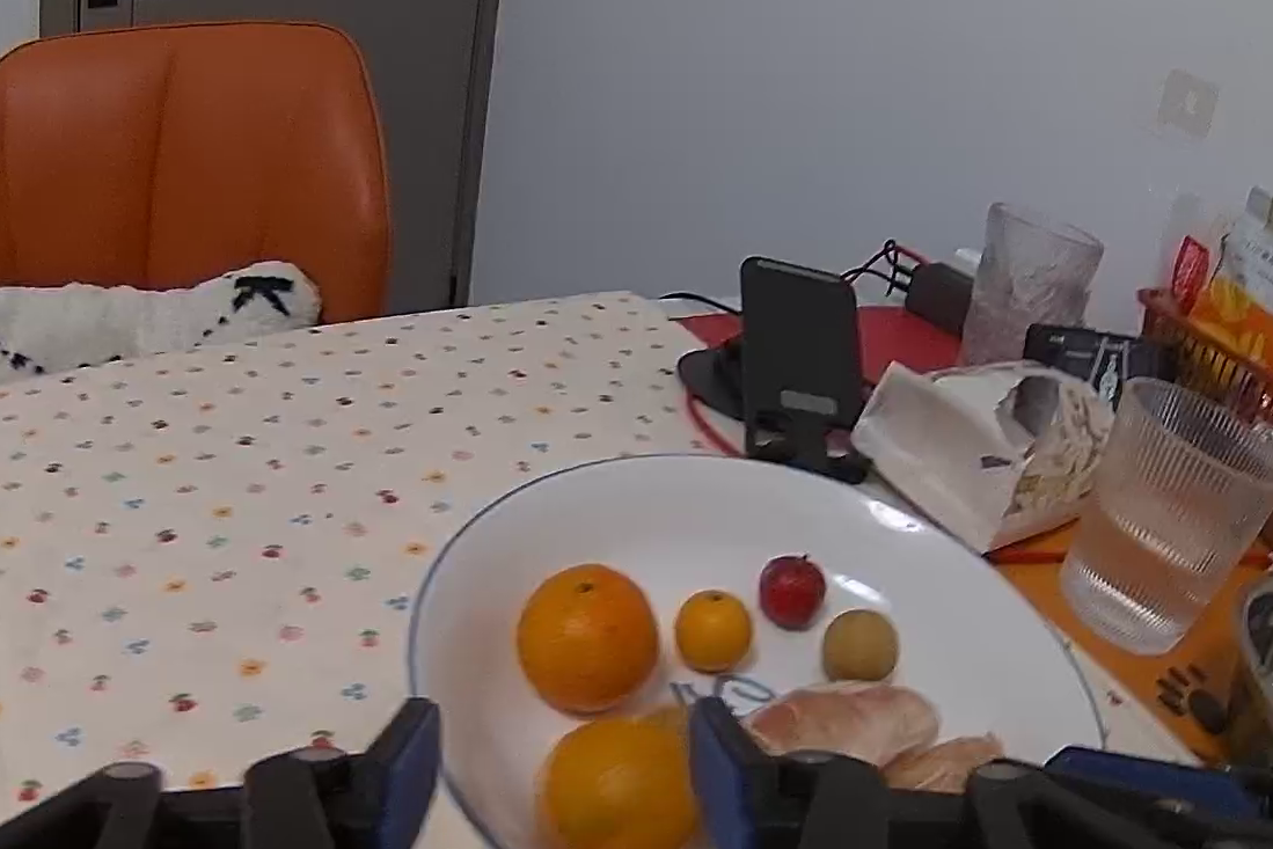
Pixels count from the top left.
Question: The small orange fruit at pixel (x=586, y=636) less wide than 1.8 cm? Answer yes or no.
Answer: No.

Question: If you stretched a string from the small orange fruit at pixel (x=586, y=636) straight to the white plate at pixel (x=682, y=526), how long would it be? Round it.
Answer: ~8 cm.

Question: How far is the white plate from me, looking through this camera? Round it.
Answer: ~30 cm.

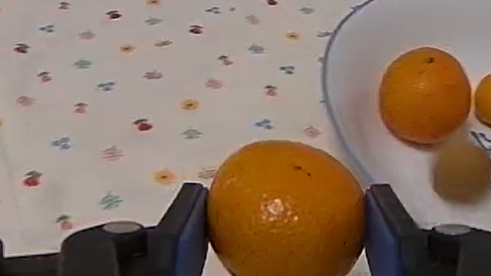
Question: The small orange at pixel (x=422, y=87) less wide than 9.8 cm? Answer yes or no.
Answer: Yes.

Question: How far is the small orange at pixel (x=422, y=87) from me, looking through this camera? Round it.
Answer: ~27 cm.

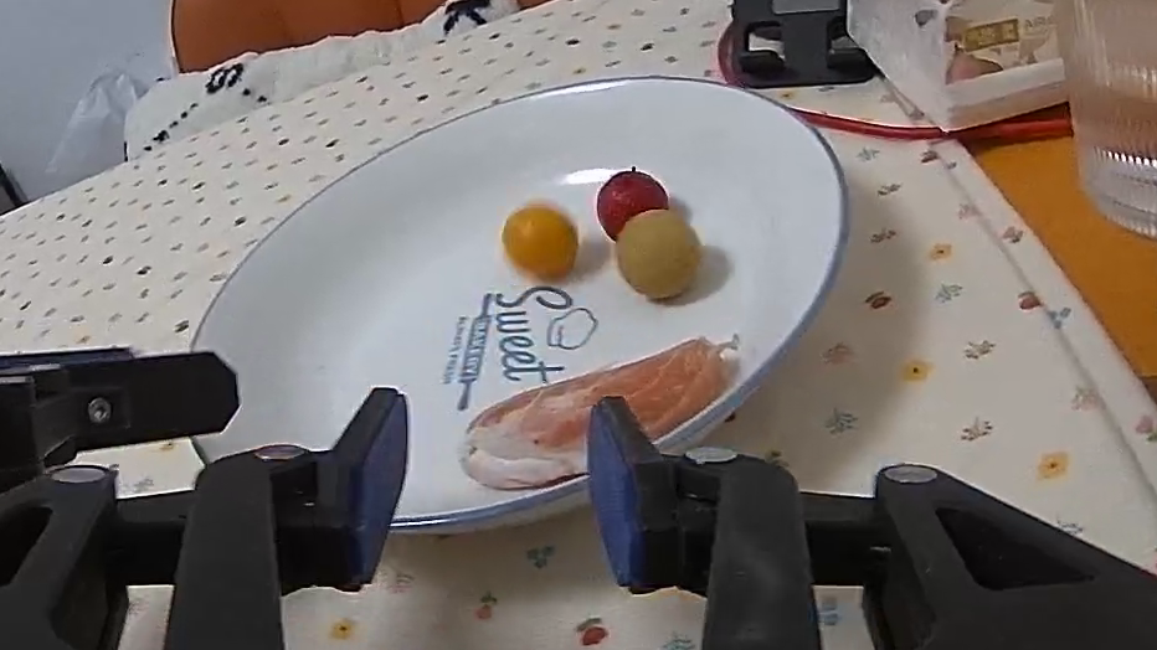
Question: The tan round fruit at pixel (x=656, y=248) less wide than 1 cm? Answer yes or no.
Answer: No.

Question: How far is the white plate from me, looking through this camera? Round it.
Answer: ~33 cm.

